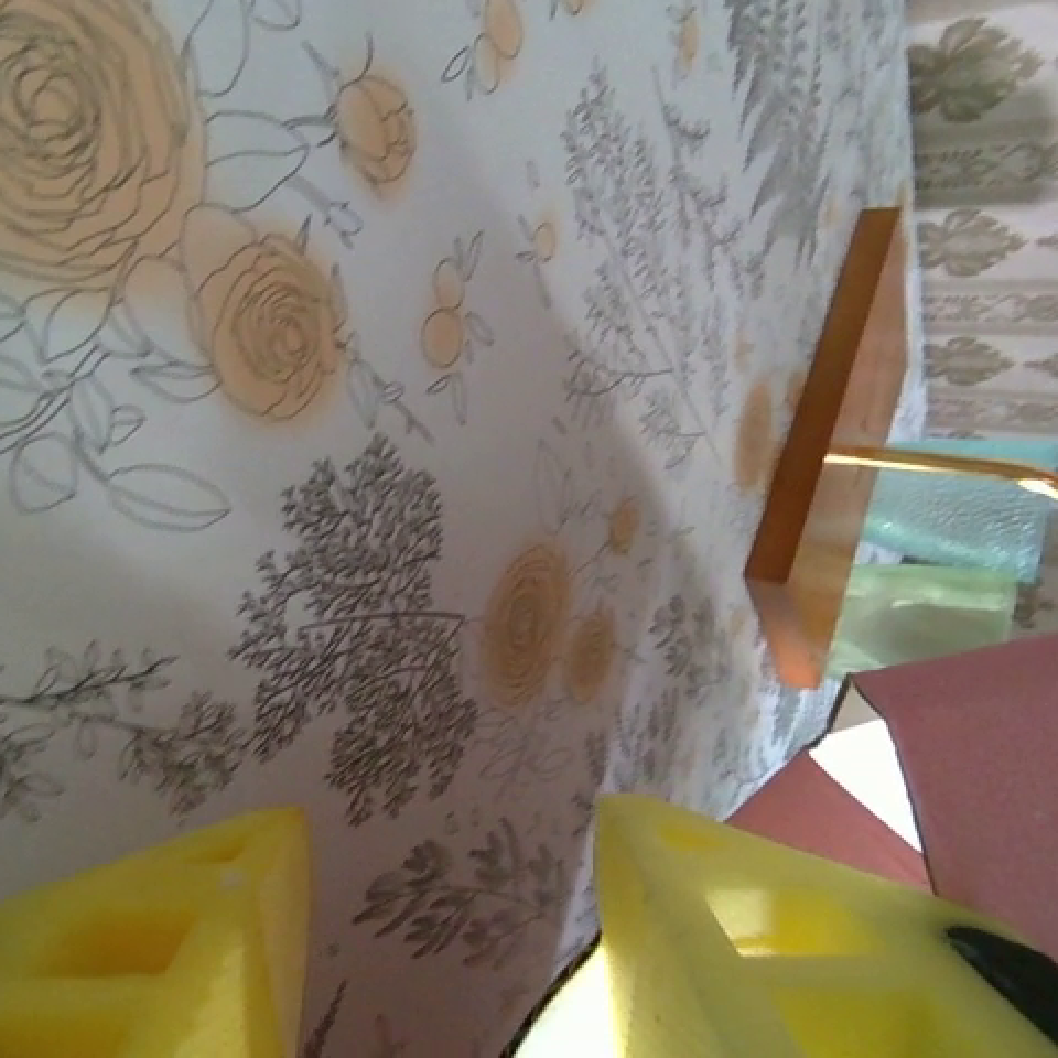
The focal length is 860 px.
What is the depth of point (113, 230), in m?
0.106
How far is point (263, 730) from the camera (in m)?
0.142
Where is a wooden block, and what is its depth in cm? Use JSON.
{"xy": [840, 419], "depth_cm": 37.7}
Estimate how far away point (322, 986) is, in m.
0.166
